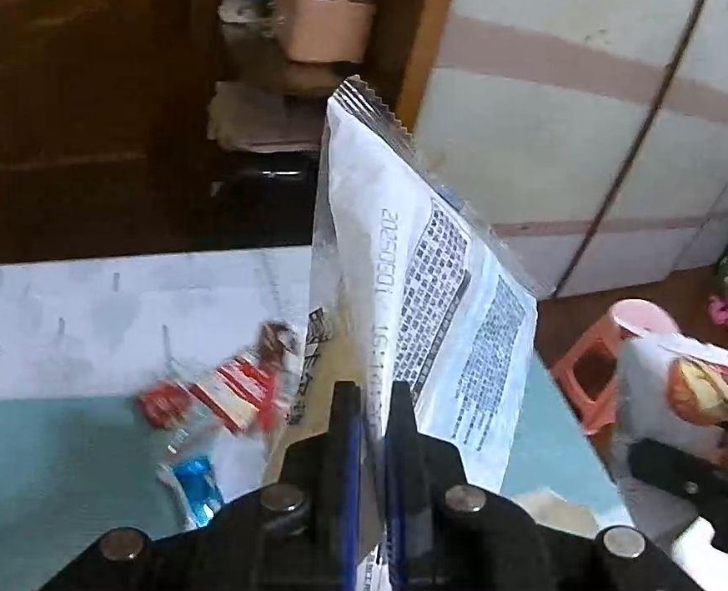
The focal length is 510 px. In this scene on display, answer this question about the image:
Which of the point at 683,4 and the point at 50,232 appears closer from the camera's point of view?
the point at 683,4

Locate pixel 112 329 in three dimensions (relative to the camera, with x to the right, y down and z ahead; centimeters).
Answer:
(-26.7, 3.9, 49.9)

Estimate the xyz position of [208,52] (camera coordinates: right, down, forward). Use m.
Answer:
(-0.451, -0.695, 1.312)

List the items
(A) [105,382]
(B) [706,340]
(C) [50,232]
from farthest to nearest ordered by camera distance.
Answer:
(B) [706,340] → (C) [50,232] → (A) [105,382]

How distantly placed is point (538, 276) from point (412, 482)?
1610 mm

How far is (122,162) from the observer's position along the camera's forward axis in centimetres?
149.1

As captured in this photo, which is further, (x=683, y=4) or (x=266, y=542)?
(x=683, y=4)

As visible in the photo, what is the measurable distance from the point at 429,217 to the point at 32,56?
1531 mm

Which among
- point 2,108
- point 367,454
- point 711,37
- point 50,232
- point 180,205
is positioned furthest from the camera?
point 180,205

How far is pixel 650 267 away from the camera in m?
1.868

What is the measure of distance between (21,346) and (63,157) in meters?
1.225

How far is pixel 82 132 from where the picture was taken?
4.481 ft

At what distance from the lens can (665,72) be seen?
1.121 metres

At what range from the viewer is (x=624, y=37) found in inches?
39.20

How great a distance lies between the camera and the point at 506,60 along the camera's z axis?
3.152ft

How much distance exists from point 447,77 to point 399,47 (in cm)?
12.0

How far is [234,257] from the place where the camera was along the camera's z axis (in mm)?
617

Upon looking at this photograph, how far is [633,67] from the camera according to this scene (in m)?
1.073

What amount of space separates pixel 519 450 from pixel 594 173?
108.0 centimetres

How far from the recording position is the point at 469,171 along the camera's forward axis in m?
1.165

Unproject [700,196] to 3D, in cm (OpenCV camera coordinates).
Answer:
(129.6, -36.3, 163.7)

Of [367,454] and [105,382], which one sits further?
[105,382]

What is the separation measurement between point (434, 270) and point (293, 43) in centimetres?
99.2
